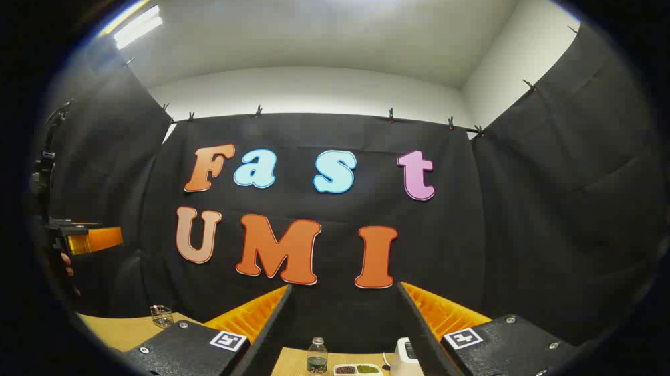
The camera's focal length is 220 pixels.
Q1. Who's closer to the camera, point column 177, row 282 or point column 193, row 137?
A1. point column 177, row 282

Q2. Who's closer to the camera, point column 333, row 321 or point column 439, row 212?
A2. point column 333, row 321

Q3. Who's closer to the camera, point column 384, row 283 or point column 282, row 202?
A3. point column 384, row 283

